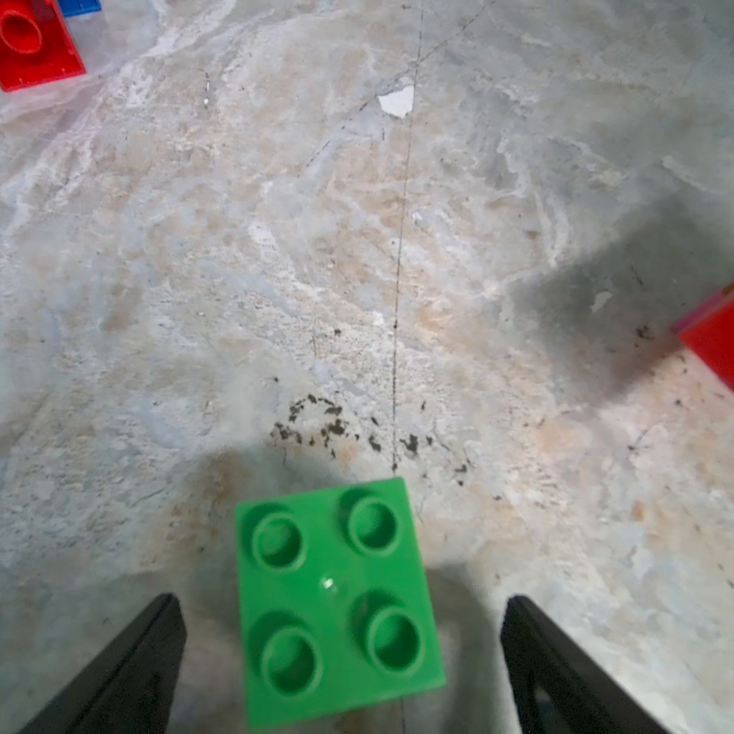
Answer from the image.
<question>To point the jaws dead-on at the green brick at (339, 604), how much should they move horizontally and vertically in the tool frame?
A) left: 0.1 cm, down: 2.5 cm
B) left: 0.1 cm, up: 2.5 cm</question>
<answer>B</answer>
